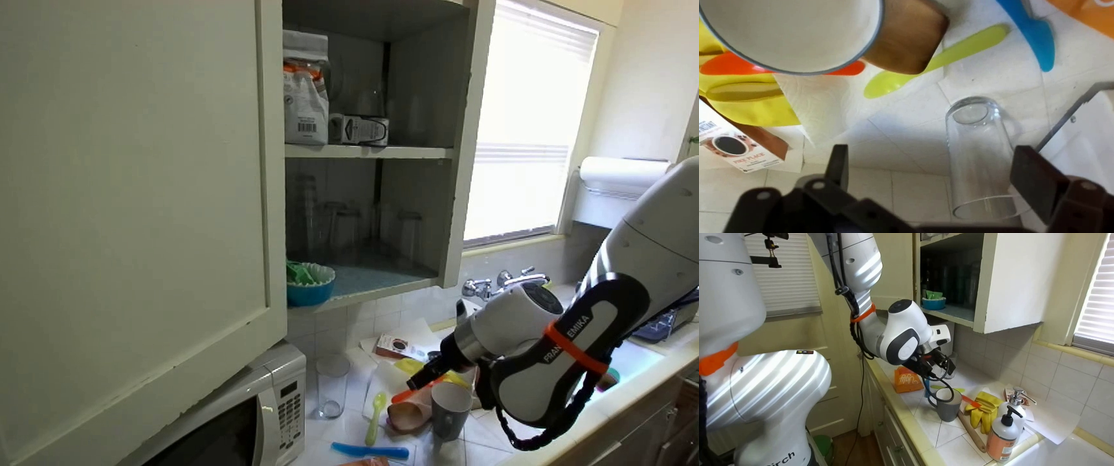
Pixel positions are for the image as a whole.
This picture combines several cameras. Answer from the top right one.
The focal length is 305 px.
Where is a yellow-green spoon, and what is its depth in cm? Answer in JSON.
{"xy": [948, 58], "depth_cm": 31.5}
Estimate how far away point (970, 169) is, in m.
0.339
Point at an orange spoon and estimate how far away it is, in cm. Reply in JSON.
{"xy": [732, 65], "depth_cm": 25.4}
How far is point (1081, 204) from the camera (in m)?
0.096
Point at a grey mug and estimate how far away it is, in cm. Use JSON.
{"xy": [786, 20], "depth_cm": 17.8}
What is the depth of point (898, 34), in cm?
26.6
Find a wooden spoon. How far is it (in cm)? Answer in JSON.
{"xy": [911, 32], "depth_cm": 26.6}
